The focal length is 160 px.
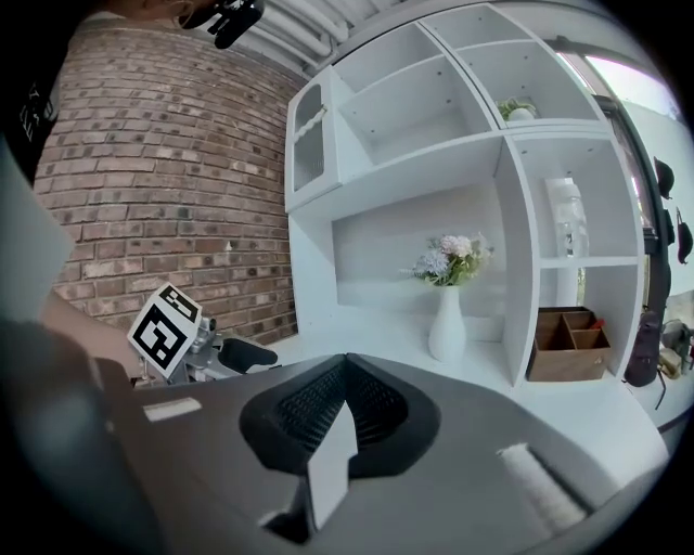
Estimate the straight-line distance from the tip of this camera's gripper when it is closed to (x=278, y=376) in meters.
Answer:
0.04

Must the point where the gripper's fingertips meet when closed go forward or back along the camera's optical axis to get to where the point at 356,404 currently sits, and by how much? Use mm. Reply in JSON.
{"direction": "back", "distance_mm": 19}

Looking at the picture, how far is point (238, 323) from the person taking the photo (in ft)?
1.87

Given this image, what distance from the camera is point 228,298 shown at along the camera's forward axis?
1.802ft

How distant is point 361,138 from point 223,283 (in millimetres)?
771

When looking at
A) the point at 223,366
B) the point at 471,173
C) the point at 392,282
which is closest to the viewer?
the point at 223,366

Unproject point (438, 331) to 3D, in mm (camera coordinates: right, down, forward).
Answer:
(242, 146, 378)

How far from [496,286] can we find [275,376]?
677 mm

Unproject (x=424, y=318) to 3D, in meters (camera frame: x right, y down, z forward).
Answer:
(0.283, 0.155, 0.541)

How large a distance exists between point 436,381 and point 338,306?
2.460ft

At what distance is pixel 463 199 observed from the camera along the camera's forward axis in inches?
19.45

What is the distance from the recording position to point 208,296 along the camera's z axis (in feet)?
1.61

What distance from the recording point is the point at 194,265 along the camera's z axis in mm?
455

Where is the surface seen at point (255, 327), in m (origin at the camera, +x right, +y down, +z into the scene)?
(-0.382, 0.226, 0.627)

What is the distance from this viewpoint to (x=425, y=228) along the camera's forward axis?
0.60m

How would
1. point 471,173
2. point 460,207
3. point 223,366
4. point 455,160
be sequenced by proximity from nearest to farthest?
point 223,366 < point 455,160 < point 471,173 < point 460,207

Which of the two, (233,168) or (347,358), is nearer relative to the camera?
(347,358)

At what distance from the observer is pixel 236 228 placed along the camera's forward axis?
57.6 centimetres

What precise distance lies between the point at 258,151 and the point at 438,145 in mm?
773

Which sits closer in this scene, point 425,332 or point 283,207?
point 425,332

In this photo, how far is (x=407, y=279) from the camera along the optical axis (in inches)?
26.25

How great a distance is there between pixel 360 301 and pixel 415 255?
356mm

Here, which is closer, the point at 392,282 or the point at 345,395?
the point at 345,395

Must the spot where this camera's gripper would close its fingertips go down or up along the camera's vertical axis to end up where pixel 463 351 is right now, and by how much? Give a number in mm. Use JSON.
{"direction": "down", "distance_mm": 148}

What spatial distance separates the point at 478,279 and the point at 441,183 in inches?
13.93

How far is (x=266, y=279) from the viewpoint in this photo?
678mm

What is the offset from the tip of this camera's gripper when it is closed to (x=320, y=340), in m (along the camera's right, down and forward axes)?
(-0.085, 0.193, 0.472)
